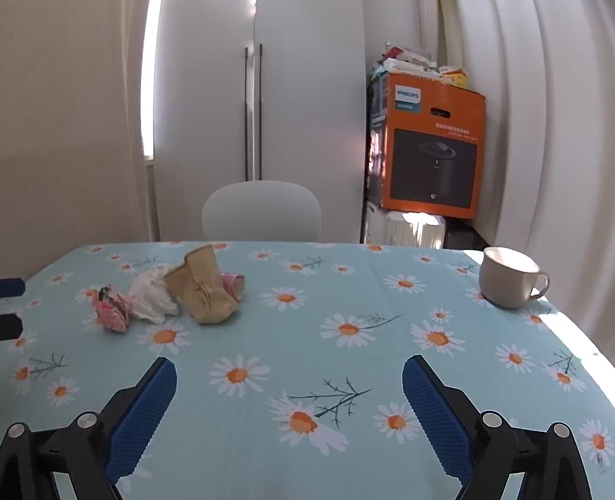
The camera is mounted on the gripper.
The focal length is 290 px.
- If I drew a straight line from the pink scrap at (234, 284) to the spot at pixel (181, 346), how long would it be in inches? Number only.
= 4.3
- Looking at this photo, what's the depth of the spot at pixel (403, 96) in inches? Number only.
= 35.9
- What depth would a depth sensor at the camera report for the mug at (510, 277) in inches? Number only.
= 13.4
- Does the pink scrap at (234, 284) or the spot at pixel (424, 412) sit farther from the camera?
= pink scrap at (234, 284)
- Estimate how far from the lens the spot at pixel (111, 331) is. Answer in inches. Number only.
= 10.8
- What distance is there between the mug at (510, 277) and the spot at pixel (372, 491) in inches? Number only.
= 13.5
- How far away from the viewer does the spot at pixel (181, 346) sit in inches? Number only.
= 10.5
